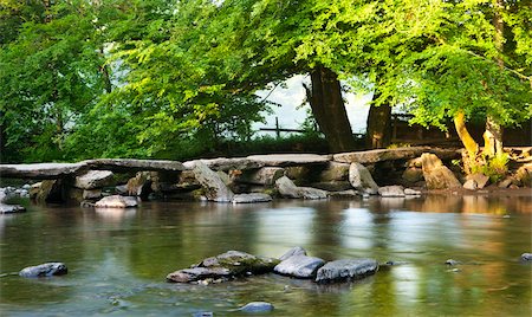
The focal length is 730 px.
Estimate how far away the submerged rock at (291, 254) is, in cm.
631.2
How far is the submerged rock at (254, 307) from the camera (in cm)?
443.4
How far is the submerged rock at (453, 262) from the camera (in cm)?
629.7
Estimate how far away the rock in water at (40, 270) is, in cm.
580.5
